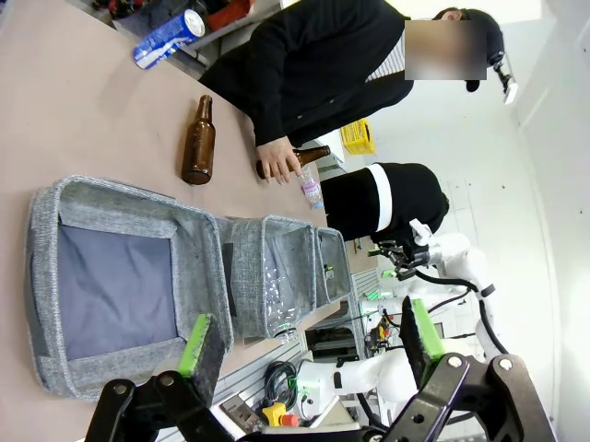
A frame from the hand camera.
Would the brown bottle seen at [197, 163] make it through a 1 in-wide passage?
No
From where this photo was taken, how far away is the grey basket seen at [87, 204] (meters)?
Roughly 0.356 m from the viewpoint.
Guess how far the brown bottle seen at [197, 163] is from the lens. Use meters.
Maybe 0.545 m.
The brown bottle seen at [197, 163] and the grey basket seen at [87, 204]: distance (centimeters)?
I get 22.5 cm.
